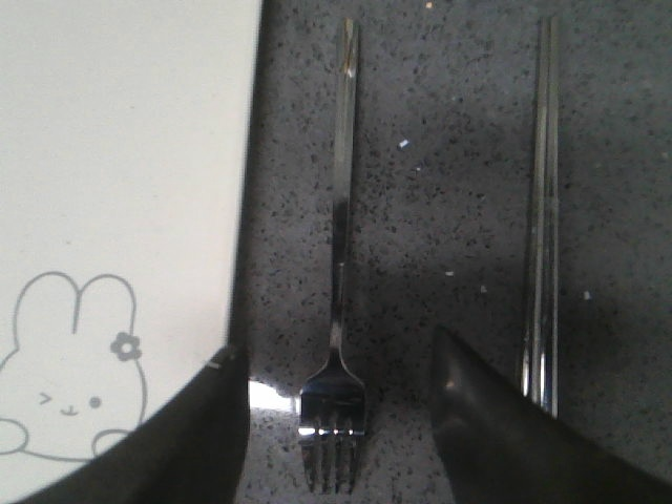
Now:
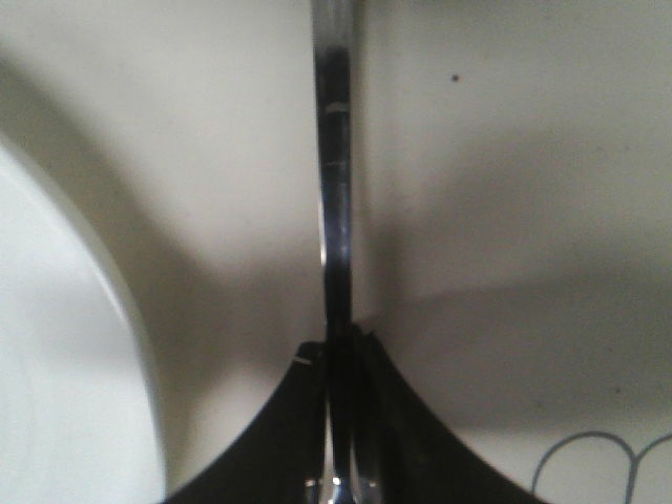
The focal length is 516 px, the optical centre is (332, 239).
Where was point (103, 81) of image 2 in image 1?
out of view
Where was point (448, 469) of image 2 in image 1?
on the gripper
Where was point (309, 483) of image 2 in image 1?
on the gripper
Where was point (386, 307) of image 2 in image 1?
out of view
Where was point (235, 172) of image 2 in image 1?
out of view
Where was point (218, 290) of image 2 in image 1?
out of view
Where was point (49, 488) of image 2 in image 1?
out of view
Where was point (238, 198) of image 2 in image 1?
out of view
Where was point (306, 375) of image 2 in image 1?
on the gripper
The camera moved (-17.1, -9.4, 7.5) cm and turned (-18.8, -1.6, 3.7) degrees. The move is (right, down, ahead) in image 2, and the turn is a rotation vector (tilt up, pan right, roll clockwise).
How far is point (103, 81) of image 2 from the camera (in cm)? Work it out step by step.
Same point in image 1: out of view, so can't triangulate
Depth by eye ≈ 11.1 cm
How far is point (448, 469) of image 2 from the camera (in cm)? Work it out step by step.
Same point in image 1: it moves with the camera, so can't triangulate
Depth by eye ≈ 6.7 cm
